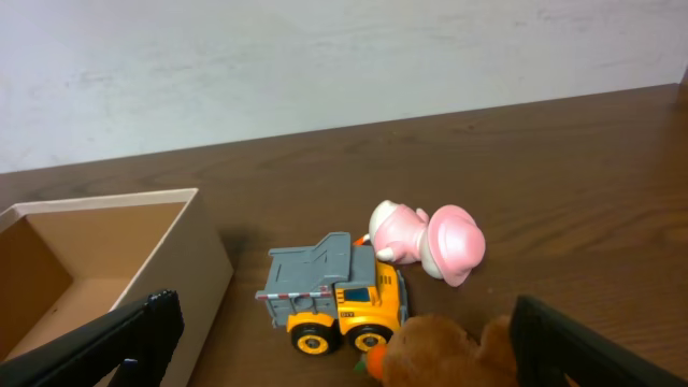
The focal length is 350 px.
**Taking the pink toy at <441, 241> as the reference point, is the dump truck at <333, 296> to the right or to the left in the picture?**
Left

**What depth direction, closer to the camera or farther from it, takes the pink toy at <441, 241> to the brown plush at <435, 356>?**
Closer

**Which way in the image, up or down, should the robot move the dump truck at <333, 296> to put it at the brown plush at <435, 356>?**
Down

